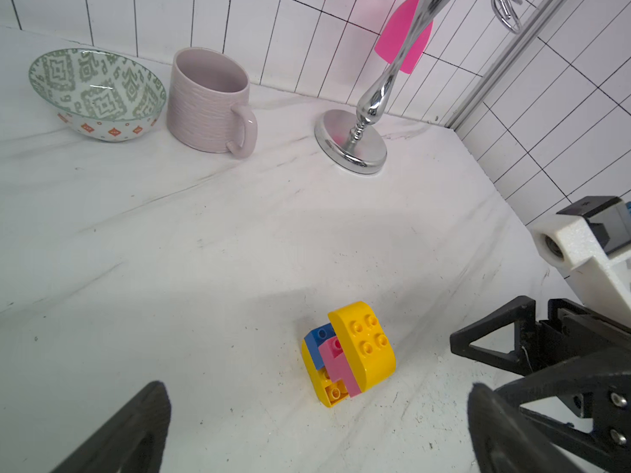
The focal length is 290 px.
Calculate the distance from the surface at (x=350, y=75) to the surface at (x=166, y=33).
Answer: ~338 millimetres
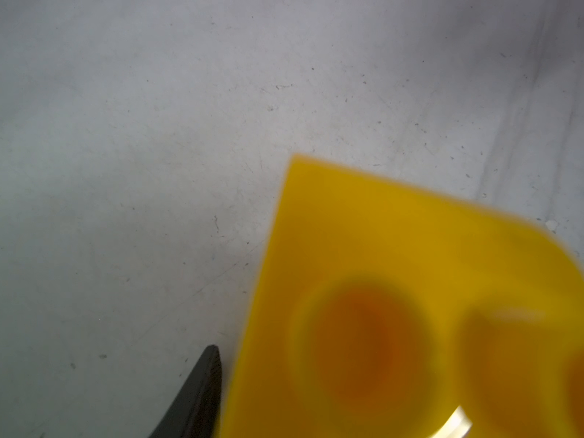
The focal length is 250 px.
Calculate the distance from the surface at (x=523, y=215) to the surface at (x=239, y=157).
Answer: ~154 millimetres
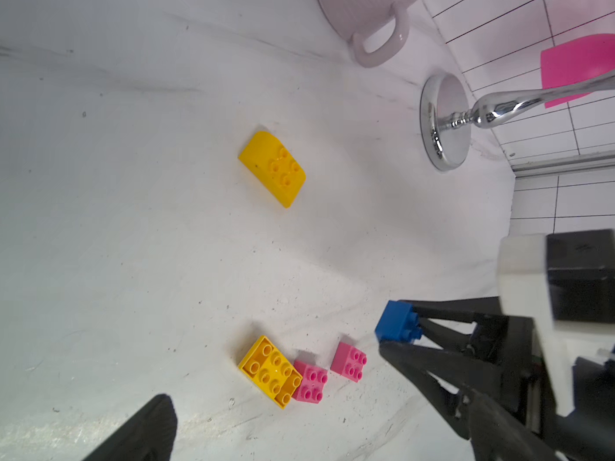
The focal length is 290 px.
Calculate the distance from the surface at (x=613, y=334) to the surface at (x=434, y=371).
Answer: ~94 millimetres
